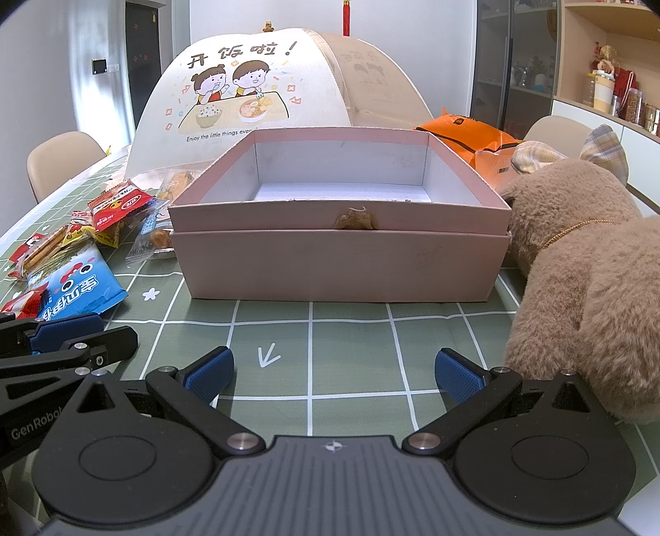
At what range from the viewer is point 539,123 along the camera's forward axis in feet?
2.897

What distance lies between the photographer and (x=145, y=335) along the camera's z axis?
0.161 metres

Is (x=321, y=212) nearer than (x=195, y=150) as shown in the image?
Yes

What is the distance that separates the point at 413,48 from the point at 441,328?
197.1 centimetres

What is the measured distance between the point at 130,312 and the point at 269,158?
0.222m

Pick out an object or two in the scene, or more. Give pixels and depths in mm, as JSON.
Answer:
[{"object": "blue packet", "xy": [78, 288], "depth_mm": 171}, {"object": "open pink box", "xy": [338, 264], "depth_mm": 161}, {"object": "brown plush toy", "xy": [586, 288], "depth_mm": 101}, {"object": "orange bag", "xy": [466, 132], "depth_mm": 283}]

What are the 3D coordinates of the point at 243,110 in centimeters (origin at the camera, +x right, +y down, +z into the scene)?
(-12.4, -23.0, 36.5)

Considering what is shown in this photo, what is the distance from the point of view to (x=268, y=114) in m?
0.364

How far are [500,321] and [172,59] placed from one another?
465.5 cm

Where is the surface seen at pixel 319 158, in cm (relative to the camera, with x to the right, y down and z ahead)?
(-1.6, -13.1, 32.1)

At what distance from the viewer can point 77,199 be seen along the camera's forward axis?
0.368 m

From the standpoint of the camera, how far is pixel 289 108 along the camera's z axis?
36.3 centimetres

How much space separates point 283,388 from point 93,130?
3017mm

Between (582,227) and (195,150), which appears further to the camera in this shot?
(195,150)

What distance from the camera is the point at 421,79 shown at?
158.5 cm

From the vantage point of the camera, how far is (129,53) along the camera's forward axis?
2.079 m

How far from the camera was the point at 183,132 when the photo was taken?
368 mm

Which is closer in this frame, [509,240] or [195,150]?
[509,240]
